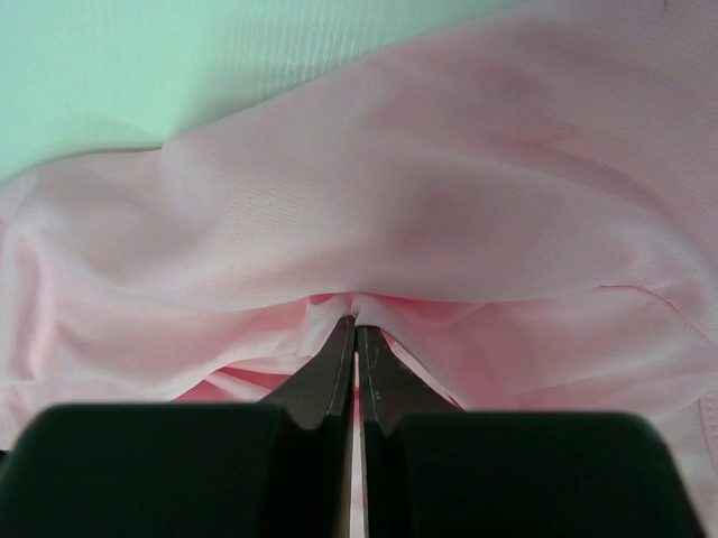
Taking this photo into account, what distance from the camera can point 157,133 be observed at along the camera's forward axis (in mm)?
199

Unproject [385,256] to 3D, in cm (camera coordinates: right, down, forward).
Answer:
(0.9, -0.7, 15.7)

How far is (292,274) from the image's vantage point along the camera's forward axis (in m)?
0.167

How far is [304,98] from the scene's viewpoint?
16.1 centimetres

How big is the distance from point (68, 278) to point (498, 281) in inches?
8.38

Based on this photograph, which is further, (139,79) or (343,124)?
(139,79)

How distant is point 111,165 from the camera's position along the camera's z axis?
0.682 ft

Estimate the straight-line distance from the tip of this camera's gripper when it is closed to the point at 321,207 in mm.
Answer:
44

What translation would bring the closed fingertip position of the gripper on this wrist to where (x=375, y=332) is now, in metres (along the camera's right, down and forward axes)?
(0.006, -0.001, -0.023)

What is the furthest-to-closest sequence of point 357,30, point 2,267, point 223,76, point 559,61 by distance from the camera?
point 2,267 → point 223,76 → point 357,30 → point 559,61

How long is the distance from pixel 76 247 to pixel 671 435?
0.895ft

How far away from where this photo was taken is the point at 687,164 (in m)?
0.133

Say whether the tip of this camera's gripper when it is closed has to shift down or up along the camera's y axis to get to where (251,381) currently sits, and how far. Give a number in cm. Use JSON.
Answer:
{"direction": "down", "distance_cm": 3.6}

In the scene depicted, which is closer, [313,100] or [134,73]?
[313,100]

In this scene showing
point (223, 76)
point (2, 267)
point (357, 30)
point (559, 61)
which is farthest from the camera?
point (2, 267)

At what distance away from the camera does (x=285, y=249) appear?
164 mm

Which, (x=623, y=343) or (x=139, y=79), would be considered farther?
(x=139, y=79)

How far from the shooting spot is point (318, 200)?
158 mm

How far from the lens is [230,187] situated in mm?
164

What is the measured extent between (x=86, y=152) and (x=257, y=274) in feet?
0.413

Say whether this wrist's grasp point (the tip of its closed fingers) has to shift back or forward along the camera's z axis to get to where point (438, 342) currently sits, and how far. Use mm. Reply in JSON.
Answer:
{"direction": "forward", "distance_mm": 21}

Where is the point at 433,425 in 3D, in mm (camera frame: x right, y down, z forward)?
(5, 11, 32)

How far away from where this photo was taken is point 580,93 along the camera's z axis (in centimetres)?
13.5

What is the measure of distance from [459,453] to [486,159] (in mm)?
129

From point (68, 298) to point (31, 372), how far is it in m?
0.073

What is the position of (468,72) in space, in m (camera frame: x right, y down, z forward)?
(0.035, -0.066, 0.142)

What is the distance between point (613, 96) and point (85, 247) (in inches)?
8.71
